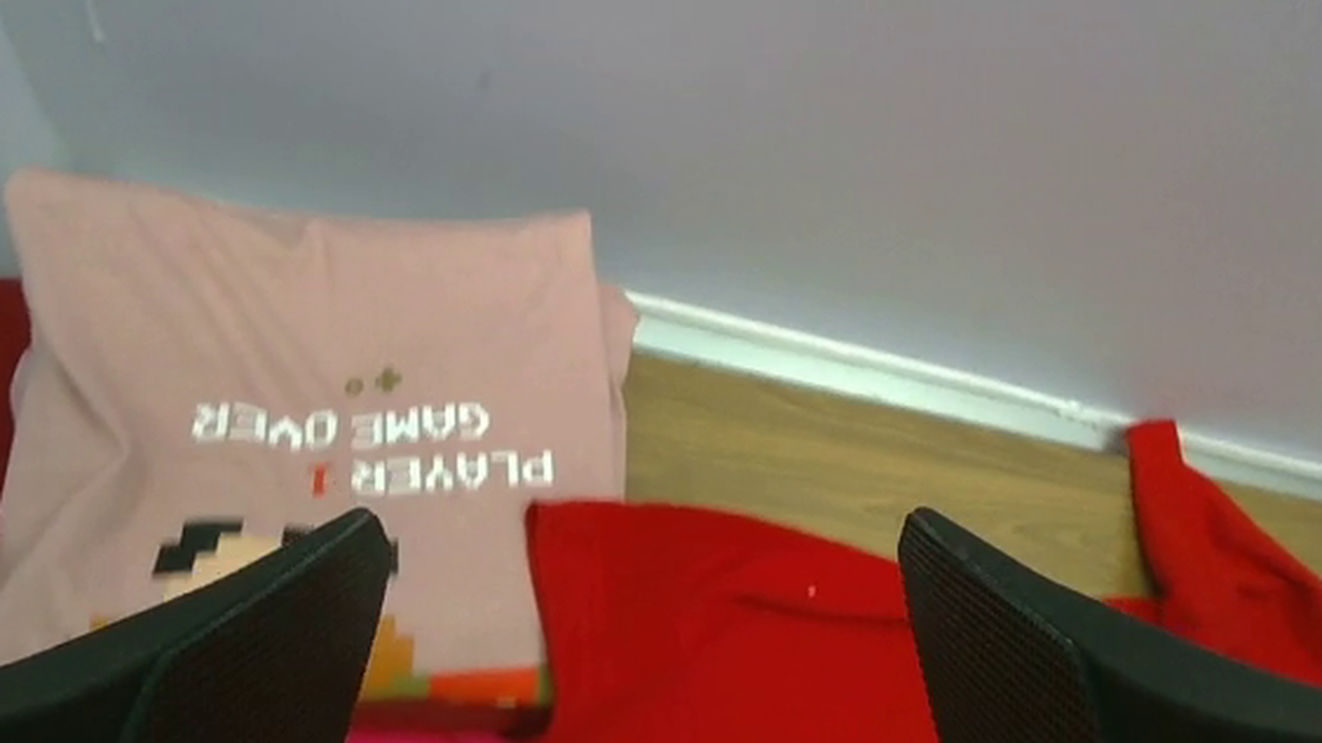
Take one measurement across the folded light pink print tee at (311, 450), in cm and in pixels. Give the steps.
True span ≈ 22.2 cm
Edge pixels: (15, 428), (623, 475)
Span in the image = √((623 - 15)² + (475 - 428)²) = 610 px
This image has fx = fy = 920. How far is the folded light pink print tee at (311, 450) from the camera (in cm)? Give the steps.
Depth = focal length × true span / span in the image = 920 × 22.2 / 610 = 33.5 cm
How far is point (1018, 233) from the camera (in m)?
0.480
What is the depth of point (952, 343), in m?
0.573
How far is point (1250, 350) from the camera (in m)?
0.548
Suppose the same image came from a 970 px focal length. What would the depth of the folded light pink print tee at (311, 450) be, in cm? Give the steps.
Depth = focal length × true span / span in the image = 970 × 22.2 / 610 = 35.3 cm
